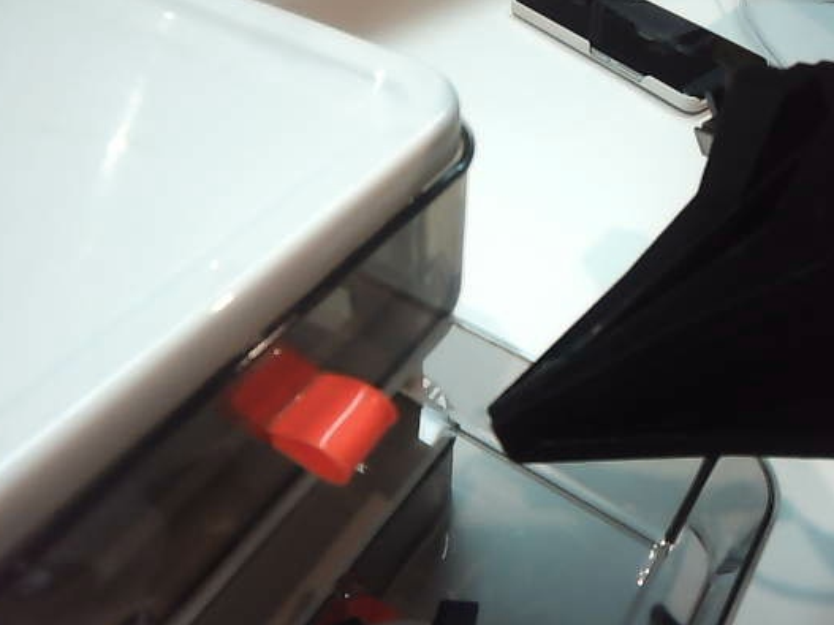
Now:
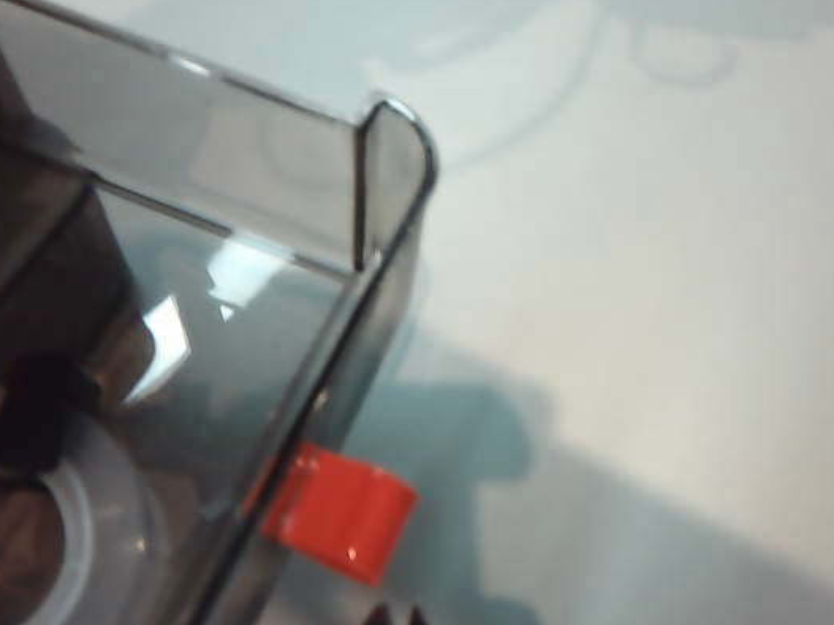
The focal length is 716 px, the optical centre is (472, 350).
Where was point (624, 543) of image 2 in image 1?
out of view
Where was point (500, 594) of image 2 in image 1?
out of view
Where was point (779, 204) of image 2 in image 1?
out of view
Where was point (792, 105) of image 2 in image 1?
out of view
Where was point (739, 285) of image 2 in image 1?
out of view
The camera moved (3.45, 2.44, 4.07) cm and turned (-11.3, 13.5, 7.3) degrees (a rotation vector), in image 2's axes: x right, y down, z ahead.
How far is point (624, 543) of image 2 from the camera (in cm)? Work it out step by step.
Same point in image 1: out of view, so can't triangulate
Depth by eye ≈ 19.8 cm
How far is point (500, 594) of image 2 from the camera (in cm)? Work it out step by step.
Same point in image 1: out of view, so can't triangulate
Depth by eye ≈ 18.6 cm
